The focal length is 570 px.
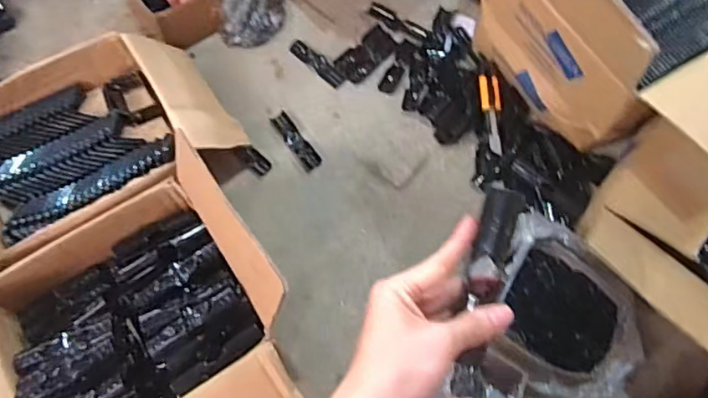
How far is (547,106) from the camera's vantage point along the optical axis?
3.119 ft

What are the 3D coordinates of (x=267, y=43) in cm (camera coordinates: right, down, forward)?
(-16.9, -30.3, 112.1)

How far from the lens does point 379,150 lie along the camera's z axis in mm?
1022

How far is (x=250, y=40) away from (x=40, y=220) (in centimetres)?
49.6

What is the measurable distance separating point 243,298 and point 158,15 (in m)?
0.586

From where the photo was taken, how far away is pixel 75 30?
1.128 meters

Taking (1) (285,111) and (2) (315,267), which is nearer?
(2) (315,267)

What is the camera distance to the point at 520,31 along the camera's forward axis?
2.984ft

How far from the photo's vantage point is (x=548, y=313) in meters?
0.852

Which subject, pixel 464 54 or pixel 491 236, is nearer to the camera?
pixel 491 236

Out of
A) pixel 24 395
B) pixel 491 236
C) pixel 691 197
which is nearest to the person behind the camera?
pixel 491 236

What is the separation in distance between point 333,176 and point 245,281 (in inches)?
11.42

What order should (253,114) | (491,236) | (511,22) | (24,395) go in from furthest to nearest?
(253,114) → (511,22) → (24,395) → (491,236)

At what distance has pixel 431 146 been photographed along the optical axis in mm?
1021

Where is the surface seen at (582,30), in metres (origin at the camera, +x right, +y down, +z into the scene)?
(0.310, -0.229, 0.781)

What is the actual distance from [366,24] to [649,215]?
62.2 centimetres

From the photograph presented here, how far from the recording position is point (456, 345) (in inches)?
14.84

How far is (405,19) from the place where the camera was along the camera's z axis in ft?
3.743

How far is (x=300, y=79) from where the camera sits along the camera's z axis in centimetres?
108.0

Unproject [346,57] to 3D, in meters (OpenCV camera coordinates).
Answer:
(-0.015, -0.272, 1.100)

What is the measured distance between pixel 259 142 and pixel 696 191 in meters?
0.696

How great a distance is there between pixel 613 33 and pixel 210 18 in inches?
28.17

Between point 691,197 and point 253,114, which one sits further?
point 253,114
